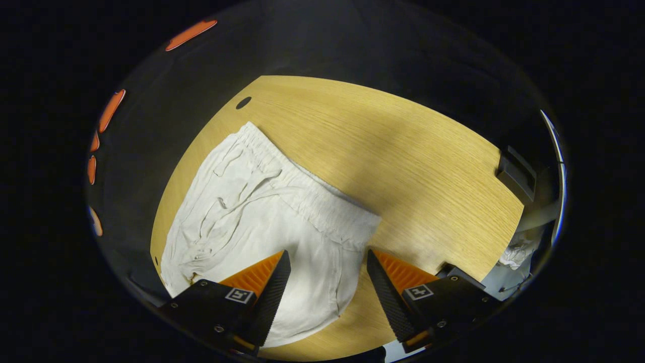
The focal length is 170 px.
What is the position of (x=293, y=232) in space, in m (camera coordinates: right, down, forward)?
(-0.033, 0.059, 0.170)

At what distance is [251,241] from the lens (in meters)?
0.18

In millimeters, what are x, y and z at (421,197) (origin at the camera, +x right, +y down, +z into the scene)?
(108, 15, 155)

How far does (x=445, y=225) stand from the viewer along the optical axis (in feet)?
0.44

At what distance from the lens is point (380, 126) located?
0.20m

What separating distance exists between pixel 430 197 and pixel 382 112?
0.506 ft

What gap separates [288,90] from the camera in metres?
0.31

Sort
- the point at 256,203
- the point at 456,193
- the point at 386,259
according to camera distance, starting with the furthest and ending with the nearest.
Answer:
the point at 256,203, the point at 456,193, the point at 386,259

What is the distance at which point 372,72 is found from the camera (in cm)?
47.7

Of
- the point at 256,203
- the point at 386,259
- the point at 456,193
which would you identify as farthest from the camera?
the point at 256,203

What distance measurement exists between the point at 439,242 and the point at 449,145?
139 millimetres

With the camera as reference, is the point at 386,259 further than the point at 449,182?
No

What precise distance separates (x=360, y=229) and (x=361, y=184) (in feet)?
0.19

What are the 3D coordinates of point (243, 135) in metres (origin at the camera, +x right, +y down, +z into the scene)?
(-0.147, -0.104, 0.256)

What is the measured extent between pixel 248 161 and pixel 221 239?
0.482 feet

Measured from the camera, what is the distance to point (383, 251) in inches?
5.87

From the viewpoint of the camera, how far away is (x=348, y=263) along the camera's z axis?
0.475 feet

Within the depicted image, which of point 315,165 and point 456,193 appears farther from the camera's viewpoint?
point 315,165

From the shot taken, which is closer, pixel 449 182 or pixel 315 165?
pixel 449 182

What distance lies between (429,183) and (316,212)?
13.4cm

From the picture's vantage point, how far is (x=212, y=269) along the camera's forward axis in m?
0.18

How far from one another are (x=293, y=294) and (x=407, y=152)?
0.23 m

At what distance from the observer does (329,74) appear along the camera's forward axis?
50.5 cm
